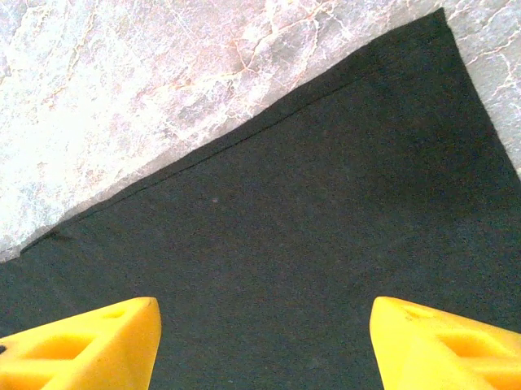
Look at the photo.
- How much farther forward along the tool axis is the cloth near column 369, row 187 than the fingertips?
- 3.7 cm.
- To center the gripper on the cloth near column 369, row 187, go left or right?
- Right.
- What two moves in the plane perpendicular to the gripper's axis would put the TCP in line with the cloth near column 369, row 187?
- Right: 3.9 cm and up: 2.3 cm.
